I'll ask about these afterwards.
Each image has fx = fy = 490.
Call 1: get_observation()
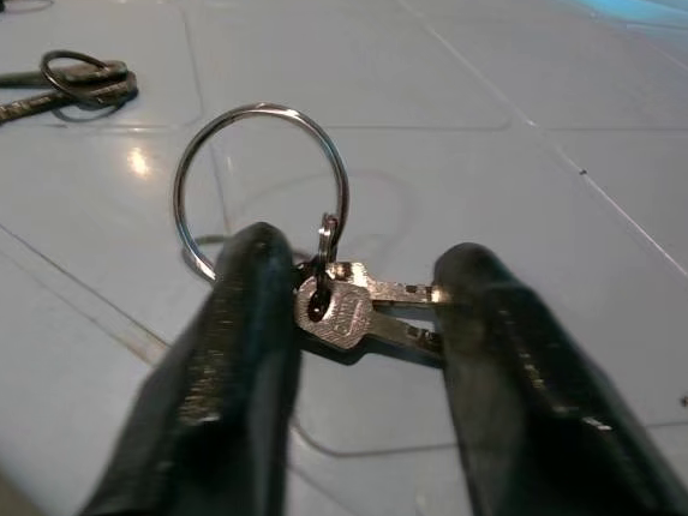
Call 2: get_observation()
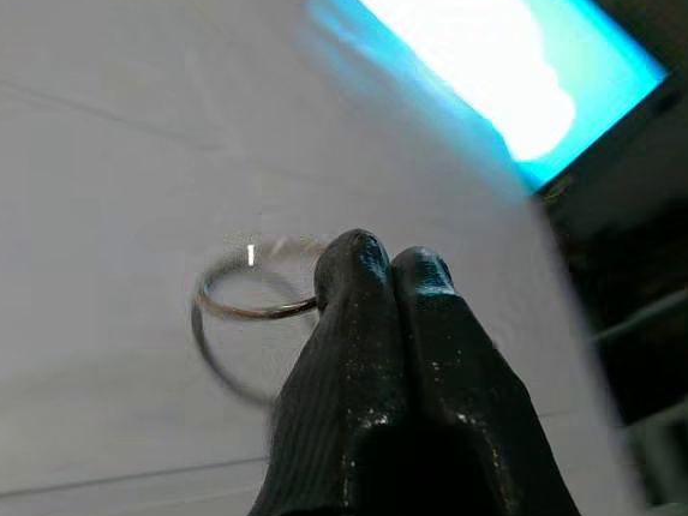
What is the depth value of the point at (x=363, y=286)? 0.075 metres
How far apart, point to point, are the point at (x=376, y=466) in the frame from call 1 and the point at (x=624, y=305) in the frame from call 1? 0.075 metres
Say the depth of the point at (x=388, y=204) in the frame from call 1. 0.132 metres
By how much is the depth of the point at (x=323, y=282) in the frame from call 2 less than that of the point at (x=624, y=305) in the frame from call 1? 0.023 metres
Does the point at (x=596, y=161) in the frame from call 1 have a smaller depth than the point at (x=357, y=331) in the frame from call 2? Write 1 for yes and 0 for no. 0
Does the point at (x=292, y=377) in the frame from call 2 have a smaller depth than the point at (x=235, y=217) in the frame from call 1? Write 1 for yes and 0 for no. 1
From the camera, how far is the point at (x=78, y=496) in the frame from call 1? 0.075 metres
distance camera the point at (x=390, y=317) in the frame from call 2 0.069 metres
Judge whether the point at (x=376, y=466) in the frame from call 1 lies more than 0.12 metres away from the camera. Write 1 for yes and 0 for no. 0
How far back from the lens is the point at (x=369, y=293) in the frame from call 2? 0.073 metres
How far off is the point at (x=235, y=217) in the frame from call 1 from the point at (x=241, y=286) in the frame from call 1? 0.038 metres
